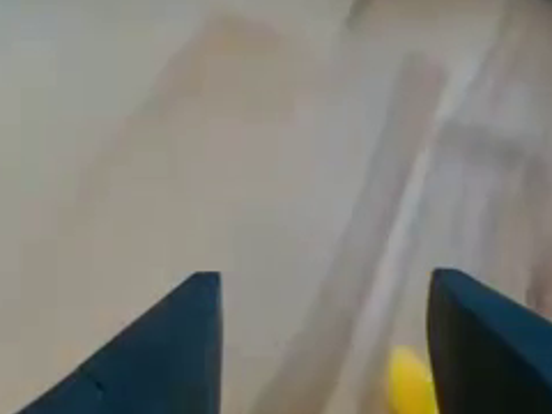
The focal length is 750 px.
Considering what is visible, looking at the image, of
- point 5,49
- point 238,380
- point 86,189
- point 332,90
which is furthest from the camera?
point 332,90

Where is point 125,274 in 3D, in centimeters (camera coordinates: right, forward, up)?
(-3.9, 19.1, -1.7)

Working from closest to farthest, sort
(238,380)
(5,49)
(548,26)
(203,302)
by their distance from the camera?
(203,302) → (238,380) → (5,49) → (548,26)

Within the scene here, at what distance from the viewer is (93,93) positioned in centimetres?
22.5

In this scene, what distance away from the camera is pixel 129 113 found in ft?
0.734

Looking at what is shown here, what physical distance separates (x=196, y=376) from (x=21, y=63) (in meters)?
0.171

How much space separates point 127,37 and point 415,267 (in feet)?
0.389

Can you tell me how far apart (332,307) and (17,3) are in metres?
0.143

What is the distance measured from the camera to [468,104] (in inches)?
10.40

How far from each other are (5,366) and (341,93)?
0.457ft

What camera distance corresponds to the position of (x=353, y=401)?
0.609 feet

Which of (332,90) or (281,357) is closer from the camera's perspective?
(281,357)

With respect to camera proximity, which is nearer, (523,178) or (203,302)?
(203,302)

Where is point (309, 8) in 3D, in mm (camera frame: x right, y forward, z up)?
(12, 275, 74)

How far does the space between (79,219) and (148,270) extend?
0.077 ft

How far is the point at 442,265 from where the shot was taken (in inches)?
8.58

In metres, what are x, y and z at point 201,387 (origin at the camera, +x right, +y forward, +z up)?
(-0.009, 0.085, -0.020)

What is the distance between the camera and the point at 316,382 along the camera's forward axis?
7.33 inches

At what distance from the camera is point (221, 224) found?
0.681 ft

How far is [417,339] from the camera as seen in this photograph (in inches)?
7.92

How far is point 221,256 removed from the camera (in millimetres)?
201

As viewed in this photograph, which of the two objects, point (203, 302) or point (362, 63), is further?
point (362, 63)

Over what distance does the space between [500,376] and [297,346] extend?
4.48 inches
